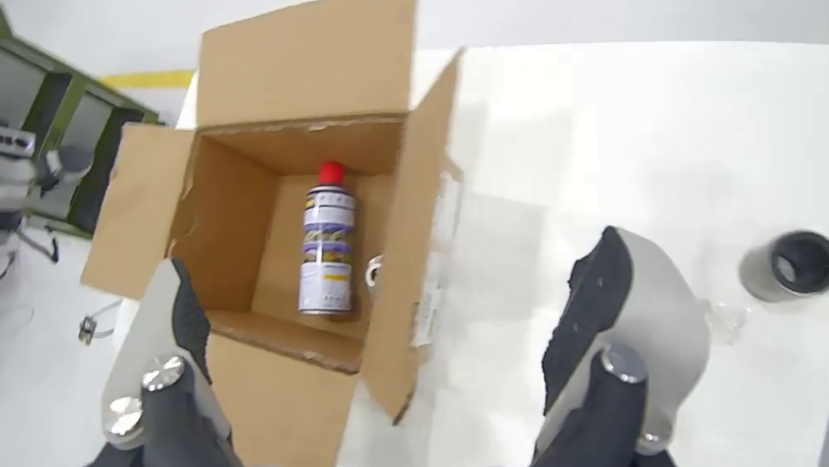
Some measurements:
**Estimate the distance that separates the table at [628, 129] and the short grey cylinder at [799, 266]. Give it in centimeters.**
Estimated: 20.5 centimeters.

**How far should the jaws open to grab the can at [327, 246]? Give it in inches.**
2.4 inches wide.

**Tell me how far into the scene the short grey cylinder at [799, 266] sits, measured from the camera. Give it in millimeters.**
The camera is 289 millimeters from the short grey cylinder at [799, 266].

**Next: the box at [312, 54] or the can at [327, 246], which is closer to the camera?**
The box, it seems.

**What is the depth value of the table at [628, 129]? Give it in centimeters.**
I'd say 42.4 centimeters.

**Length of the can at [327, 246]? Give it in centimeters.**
19.7 centimeters end to end.

